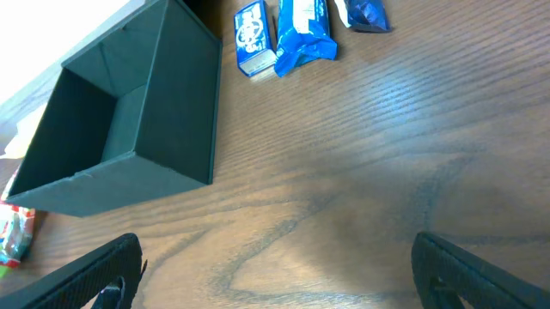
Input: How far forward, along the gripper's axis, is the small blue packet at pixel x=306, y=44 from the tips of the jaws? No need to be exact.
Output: 17 cm
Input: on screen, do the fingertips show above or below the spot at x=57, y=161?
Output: Below
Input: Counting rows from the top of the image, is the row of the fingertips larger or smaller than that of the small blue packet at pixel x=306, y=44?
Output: Larger
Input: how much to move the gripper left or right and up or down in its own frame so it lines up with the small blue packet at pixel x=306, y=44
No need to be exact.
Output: Right: 3 cm, then up: 6 cm
